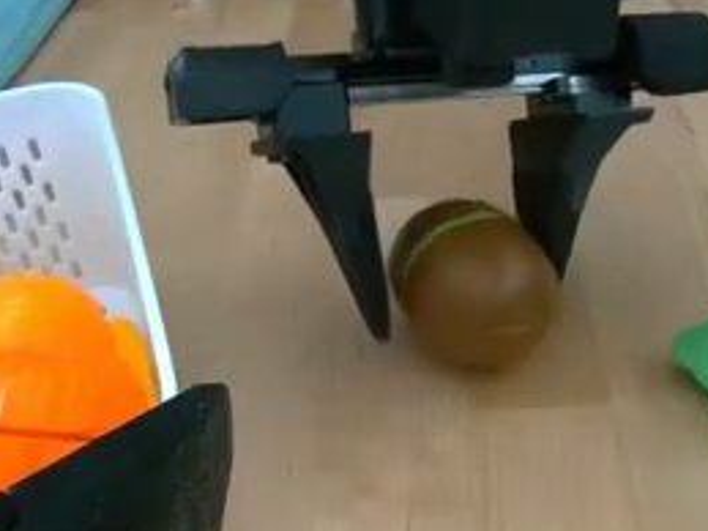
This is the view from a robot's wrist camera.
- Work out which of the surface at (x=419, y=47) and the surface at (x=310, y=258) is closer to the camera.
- The surface at (x=419, y=47)
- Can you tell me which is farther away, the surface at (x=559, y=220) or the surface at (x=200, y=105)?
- The surface at (x=559, y=220)
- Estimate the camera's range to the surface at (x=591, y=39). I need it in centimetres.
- 25.6 cm
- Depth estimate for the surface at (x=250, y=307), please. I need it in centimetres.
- 33.7 cm
